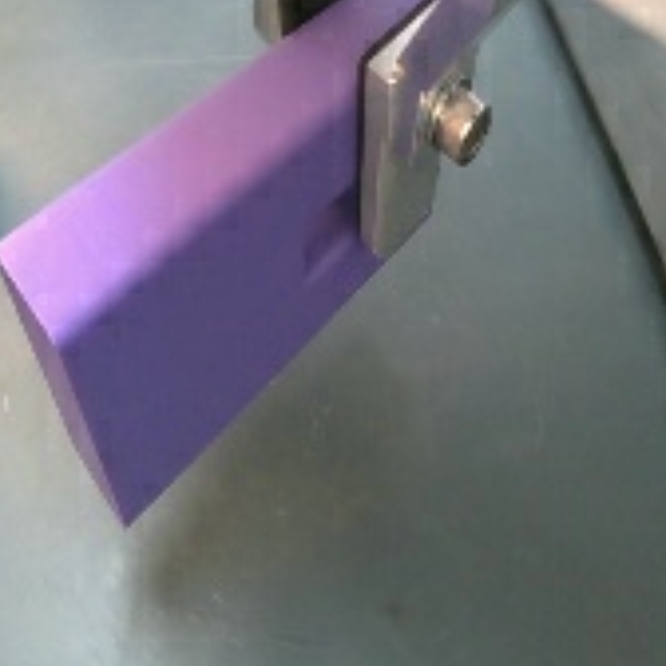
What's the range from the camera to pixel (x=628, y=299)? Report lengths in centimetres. around 22.5 centimetres
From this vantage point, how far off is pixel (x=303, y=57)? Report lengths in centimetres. around 13.4 centimetres
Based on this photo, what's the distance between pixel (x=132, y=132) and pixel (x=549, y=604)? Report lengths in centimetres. around 18.7 centimetres
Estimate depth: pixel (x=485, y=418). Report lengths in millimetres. around 199 millimetres
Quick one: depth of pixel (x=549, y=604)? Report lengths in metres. around 0.176 metres
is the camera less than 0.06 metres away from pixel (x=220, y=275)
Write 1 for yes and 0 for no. 0
